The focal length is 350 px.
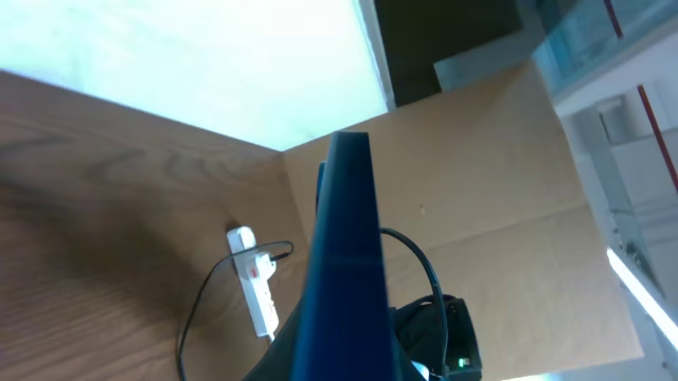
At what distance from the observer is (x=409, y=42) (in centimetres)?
78.5

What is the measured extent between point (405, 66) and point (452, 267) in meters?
0.572

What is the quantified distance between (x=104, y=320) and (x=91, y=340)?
0.024 m

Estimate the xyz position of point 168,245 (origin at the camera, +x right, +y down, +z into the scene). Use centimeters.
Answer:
(-25.1, 7.8, 49.8)

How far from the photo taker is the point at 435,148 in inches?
39.06

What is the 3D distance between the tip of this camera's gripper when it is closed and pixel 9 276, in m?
0.358

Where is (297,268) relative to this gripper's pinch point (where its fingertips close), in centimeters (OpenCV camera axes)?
(-12.0, 17.6, 84.0)

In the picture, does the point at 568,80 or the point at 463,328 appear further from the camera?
the point at 568,80

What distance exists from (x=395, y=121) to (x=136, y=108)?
690 millimetres

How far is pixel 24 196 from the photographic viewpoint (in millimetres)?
330

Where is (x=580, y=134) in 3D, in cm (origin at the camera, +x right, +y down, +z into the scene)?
(213.4, -50.4, 305.3)

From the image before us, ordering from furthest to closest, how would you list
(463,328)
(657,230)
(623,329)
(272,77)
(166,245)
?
(657,230) → (623,329) → (272,77) → (166,245) → (463,328)

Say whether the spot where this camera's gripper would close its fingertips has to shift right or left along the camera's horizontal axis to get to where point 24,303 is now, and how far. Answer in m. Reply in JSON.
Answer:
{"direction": "left", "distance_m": 0.282}

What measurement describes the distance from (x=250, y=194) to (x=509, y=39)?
813mm

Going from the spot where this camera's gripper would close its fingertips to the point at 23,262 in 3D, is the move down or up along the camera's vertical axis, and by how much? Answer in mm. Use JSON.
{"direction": "down", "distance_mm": 32}

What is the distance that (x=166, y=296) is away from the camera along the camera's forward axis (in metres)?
0.463

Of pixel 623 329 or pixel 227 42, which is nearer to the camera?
pixel 227 42

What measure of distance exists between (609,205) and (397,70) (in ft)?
9.653

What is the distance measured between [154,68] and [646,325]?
3831 millimetres

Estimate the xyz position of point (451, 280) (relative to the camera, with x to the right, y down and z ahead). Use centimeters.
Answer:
(31.4, 25.7, 98.1)

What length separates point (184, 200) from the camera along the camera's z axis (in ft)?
1.853

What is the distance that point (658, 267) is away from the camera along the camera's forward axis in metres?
2.569

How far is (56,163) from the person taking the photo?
373mm

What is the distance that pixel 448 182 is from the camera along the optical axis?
0.986 meters

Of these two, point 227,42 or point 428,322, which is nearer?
point 428,322

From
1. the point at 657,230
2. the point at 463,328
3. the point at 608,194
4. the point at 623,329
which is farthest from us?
the point at 608,194

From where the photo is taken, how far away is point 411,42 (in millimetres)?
790
